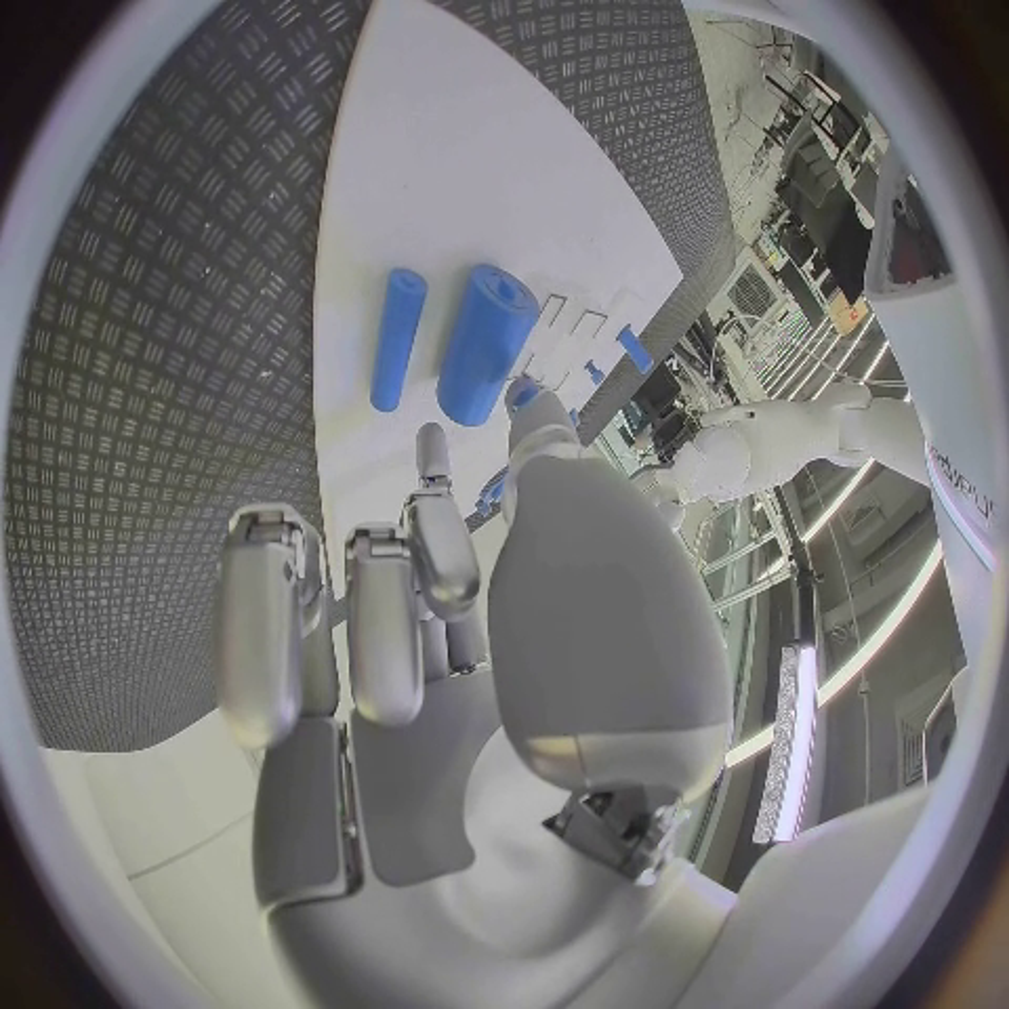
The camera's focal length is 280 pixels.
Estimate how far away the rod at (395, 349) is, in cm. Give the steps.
Real span: about 5.0 cm
Opposite edges: (386, 409), (409, 271)
Apparent span = sqrt((409 - 386)^2 + (409 - 271)^2) = 140 px
Distance = focal length * real span / apparent span = 280 * 5.0 / 140 = 10.0 cm
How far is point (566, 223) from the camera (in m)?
0.115
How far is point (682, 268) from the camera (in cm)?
25.2
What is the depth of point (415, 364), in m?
0.132
